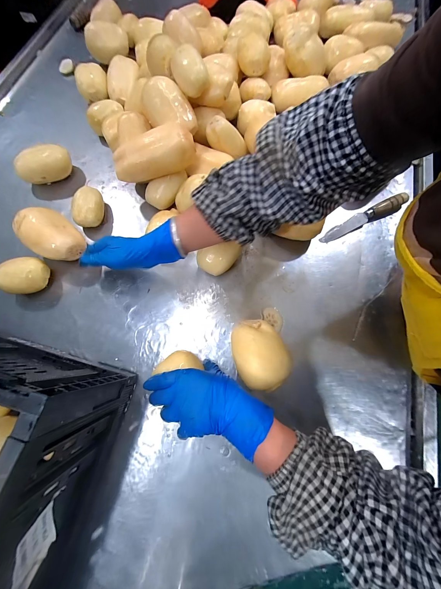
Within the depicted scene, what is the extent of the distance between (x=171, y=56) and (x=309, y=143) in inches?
17.28

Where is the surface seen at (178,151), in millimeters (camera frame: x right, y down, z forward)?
(-78, -267, 398)

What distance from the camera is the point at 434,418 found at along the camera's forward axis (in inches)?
14.63

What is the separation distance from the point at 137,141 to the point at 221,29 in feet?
1.699

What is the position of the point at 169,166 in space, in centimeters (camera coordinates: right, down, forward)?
(-10.1, -25.2, 42.1)

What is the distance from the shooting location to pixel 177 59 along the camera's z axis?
410 mm

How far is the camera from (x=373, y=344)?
41.9 cm

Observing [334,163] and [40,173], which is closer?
[334,163]

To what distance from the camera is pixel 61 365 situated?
1.146 feet

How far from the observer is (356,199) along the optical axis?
0.828ft

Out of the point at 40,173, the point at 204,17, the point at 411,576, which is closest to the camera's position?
the point at 411,576

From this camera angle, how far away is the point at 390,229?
1.589ft

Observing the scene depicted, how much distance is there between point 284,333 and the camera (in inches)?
16.38

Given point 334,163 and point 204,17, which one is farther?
point 204,17

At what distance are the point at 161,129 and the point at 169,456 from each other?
55.9cm

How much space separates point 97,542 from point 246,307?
16.29 inches

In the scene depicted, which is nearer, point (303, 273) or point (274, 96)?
point (303, 273)

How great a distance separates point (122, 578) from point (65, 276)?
1.583 ft

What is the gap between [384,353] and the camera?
416 millimetres

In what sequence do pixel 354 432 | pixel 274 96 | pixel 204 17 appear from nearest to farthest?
pixel 354 432 < pixel 274 96 < pixel 204 17

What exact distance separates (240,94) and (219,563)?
2.926ft

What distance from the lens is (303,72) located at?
542 mm

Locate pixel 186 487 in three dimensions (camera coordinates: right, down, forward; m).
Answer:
(-0.053, 0.296, 0.365)
